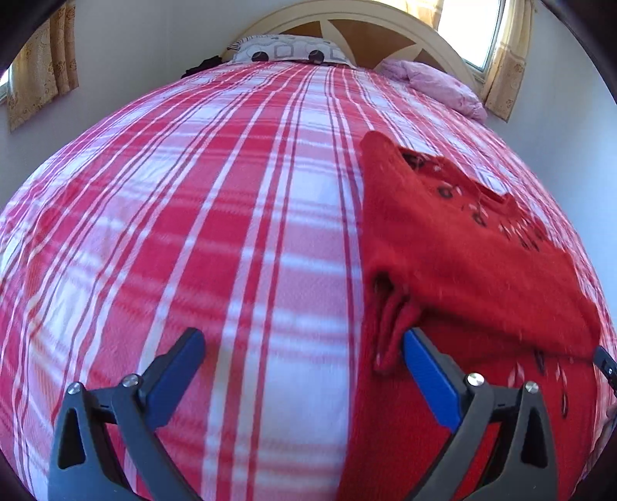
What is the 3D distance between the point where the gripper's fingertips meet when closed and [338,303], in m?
0.024

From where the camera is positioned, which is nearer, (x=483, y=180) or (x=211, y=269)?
(x=211, y=269)

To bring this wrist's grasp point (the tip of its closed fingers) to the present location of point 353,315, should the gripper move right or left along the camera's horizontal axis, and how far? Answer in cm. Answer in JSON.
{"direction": "right", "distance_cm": 2.9}

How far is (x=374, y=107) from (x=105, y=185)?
507 millimetres

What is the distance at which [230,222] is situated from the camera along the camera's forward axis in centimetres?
16.1

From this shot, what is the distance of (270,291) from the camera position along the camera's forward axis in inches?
5.21

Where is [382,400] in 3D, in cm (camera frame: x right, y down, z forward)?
(3.9, 6.7, 9.6)

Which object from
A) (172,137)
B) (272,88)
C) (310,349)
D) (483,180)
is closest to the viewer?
(310,349)

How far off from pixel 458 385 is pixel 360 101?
1.851 feet

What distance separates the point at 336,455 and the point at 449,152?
1.508 feet

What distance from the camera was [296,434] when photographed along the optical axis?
3.43 inches

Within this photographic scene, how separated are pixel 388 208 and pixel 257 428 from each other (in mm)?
147

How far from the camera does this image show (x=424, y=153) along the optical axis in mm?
245

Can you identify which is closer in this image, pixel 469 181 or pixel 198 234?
pixel 198 234

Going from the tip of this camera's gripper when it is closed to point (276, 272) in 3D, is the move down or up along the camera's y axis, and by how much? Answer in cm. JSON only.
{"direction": "up", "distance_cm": 2.9}

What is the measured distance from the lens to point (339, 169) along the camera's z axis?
21.7 cm

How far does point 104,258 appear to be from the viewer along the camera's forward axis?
0.127m

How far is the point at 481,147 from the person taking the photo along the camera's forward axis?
45.2 cm

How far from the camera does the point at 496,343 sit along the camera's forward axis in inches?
4.38

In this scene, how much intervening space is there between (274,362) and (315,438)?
0.043m

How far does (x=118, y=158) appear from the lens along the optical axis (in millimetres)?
202

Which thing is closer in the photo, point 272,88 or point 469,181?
point 469,181

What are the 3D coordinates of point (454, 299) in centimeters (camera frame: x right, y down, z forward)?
(8.5, 2.1, 11.1)

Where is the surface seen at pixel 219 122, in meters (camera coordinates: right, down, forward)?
(-0.112, -0.191, 0.267)

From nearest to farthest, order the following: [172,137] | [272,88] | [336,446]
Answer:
[336,446]
[172,137]
[272,88]

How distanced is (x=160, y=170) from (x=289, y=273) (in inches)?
6.91

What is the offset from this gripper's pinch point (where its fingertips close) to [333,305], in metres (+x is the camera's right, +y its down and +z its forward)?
(0.018, -0.011, 0.002)
